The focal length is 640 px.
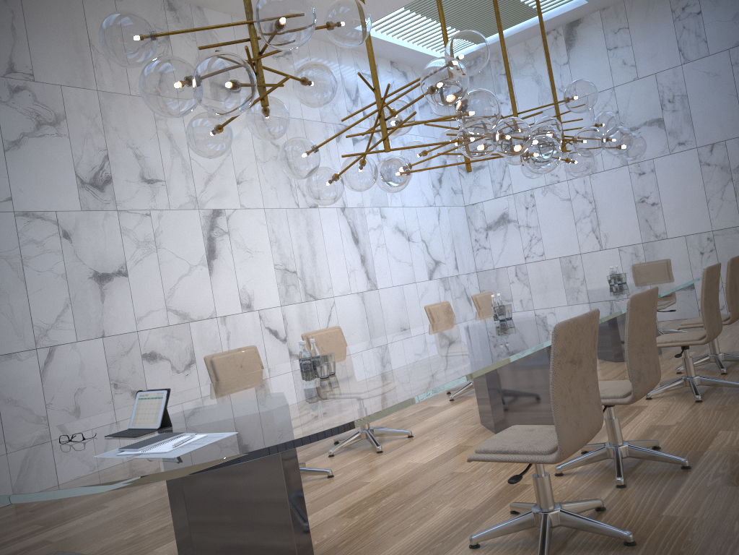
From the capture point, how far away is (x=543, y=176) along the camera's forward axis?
10973 mm

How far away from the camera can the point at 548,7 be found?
9.92 meters

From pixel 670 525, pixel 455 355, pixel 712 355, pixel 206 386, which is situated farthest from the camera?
pixel 712 355

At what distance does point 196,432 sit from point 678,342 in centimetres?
399

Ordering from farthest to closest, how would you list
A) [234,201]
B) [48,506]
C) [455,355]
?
[234,201] → [48,506] → [455,355]

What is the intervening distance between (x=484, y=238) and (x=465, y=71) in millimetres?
8273

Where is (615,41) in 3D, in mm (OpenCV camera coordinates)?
(3853, -3695, 10035)

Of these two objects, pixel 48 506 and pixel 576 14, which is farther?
pixel 576 14

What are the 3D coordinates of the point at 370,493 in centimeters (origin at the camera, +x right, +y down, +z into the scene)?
(1, 135, 400)

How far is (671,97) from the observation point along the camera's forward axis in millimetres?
9609

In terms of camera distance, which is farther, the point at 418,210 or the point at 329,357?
the point at 418,210

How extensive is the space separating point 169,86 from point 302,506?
195 cm

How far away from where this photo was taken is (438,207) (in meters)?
11.3

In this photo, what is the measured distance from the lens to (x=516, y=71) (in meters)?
11.1

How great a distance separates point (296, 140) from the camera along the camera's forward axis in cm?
422

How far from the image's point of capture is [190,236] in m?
7.17

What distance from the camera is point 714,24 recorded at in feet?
30.1

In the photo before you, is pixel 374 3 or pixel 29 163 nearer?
pixel 29 163

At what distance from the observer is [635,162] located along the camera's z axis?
10013 mm

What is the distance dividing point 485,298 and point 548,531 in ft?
16.5

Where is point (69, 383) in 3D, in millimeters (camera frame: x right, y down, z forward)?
(-2770, 977, 5913)

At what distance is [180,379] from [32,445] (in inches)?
159

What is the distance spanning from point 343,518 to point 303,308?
4.86 meters
